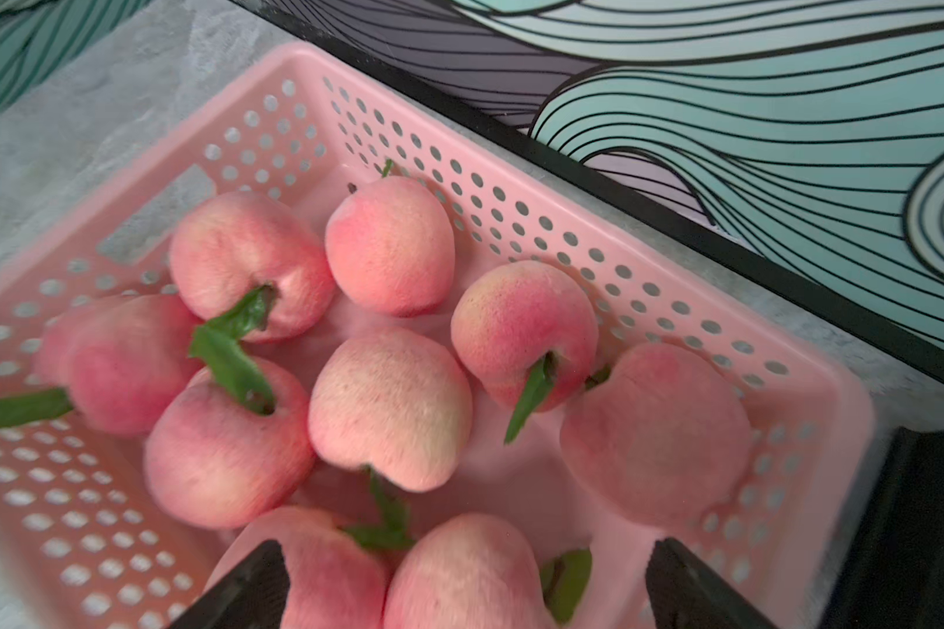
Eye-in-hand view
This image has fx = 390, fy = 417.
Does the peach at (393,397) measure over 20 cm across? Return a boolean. False
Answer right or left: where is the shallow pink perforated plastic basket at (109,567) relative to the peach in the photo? left
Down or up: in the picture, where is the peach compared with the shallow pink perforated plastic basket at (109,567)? up
